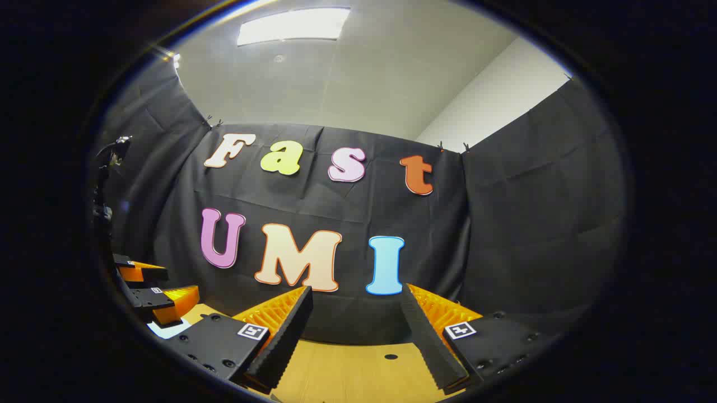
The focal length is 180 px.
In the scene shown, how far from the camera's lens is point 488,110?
1026mm

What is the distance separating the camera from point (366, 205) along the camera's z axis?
34.43 inches

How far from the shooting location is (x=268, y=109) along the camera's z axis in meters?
2.043

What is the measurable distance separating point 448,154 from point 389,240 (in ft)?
2.579

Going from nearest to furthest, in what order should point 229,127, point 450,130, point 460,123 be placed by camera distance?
point 229,127 < point 460,123 < point 450,130

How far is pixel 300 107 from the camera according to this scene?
2.070 meters

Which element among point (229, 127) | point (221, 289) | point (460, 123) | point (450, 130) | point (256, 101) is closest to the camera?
point (221, 289)

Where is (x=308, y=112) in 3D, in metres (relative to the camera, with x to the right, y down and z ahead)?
(-0.731, -1.529, 2.177)

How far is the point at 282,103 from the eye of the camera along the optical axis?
1948 millimetres

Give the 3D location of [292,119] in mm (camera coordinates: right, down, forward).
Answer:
(-1034, -1508, 2299)

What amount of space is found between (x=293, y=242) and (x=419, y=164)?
848 mm

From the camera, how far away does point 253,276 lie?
63.8 cm

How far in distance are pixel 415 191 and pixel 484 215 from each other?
41.6cm

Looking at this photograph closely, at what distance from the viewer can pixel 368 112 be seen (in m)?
2.160

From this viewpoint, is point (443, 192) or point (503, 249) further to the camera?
point (443, 192)

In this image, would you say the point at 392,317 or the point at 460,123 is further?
the point at 460,123

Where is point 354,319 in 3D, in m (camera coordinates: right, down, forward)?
(-0.024, 0.568, 0.644)

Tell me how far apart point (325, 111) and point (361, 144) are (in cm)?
166.1

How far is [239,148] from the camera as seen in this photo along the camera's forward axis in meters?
0.875

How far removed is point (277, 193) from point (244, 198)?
0.591 ft

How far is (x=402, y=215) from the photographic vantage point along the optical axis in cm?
87.6

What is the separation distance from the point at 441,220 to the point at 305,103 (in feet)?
7.712

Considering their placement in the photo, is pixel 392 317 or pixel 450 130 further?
pixel 450 130
